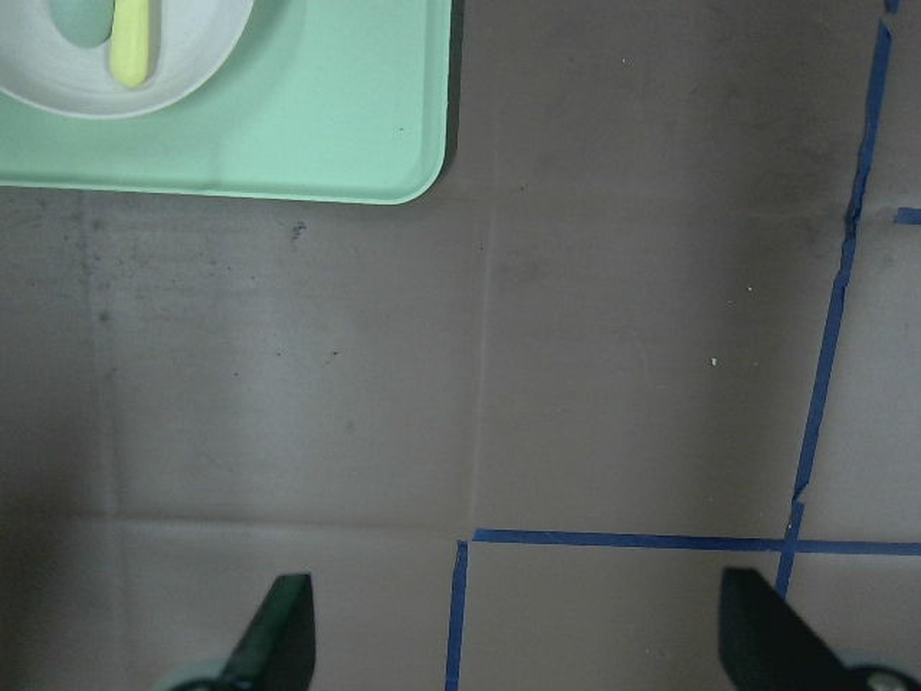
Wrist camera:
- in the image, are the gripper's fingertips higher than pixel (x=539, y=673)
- Yes
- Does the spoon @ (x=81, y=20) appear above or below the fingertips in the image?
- Above
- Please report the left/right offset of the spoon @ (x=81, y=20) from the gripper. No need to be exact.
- Left 0.23 m
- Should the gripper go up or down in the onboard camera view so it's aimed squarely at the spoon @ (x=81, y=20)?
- Up
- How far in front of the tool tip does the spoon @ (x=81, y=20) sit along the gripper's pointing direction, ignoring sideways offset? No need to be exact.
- 0.24 m
